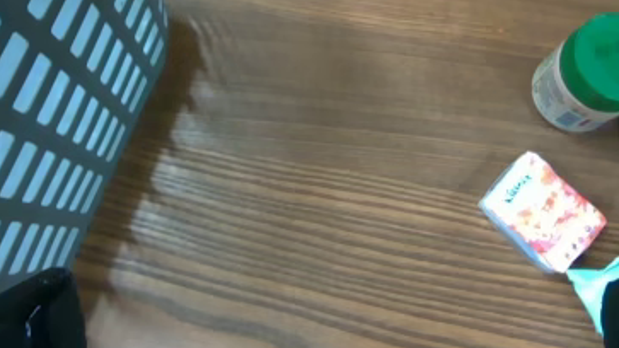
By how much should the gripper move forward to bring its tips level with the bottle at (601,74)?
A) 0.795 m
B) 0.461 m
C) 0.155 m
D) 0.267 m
D)
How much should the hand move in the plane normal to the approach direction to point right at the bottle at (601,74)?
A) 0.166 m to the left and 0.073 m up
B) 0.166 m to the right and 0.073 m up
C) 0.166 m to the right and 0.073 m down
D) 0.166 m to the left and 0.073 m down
C)
